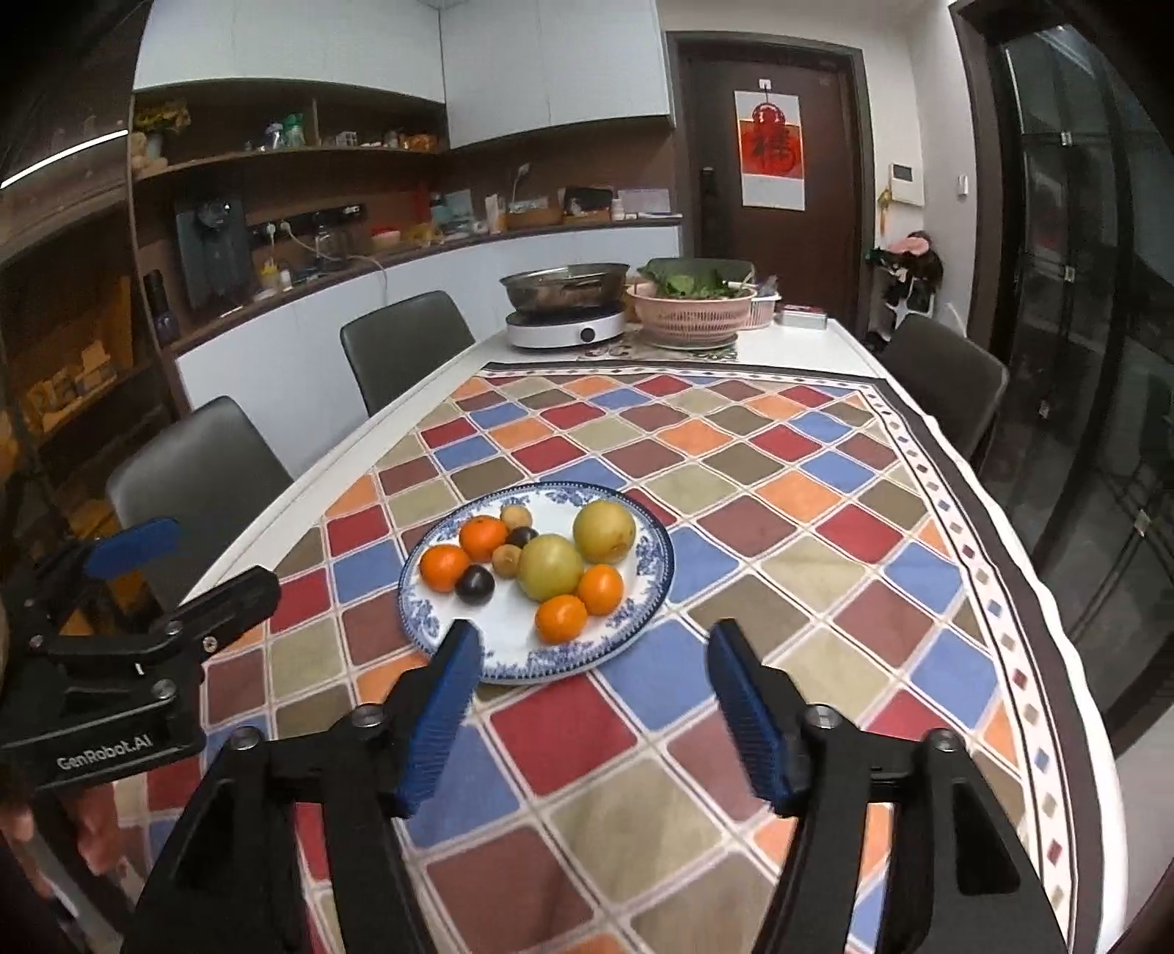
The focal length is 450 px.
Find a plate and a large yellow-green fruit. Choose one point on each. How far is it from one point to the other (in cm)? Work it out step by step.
Plate: pixel (519, 657), depth ~ 27.7 cm
Large yellow-green fruit: pixel (605, 525), depth ~ 33.1 cm
Gap in the image plane ~ 10.1 cm
Depth gap = 33.1 - 27.7 = 5.4 cm
Straight-line distance = sqrt(gap in the image plane**2 + depth gap**2) = sqrt(10.1**2 + 5.4**2) = 11.5 cm
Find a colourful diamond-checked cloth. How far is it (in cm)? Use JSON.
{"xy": [593, 816], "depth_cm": 19.8}
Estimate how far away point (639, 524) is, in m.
0.374
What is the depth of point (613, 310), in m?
0.830
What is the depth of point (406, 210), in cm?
174.8
